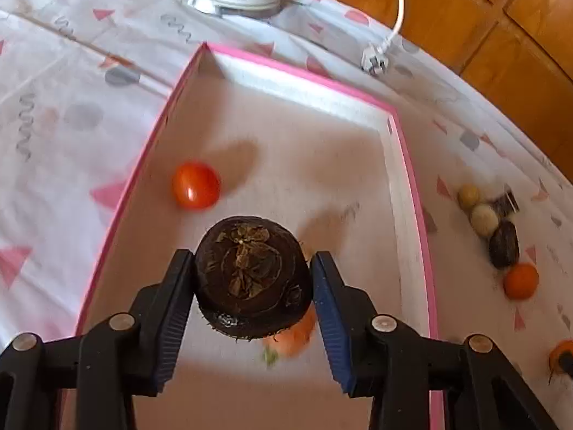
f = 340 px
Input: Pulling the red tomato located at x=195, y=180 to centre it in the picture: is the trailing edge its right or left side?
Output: left
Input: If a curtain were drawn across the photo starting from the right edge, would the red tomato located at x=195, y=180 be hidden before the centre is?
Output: no
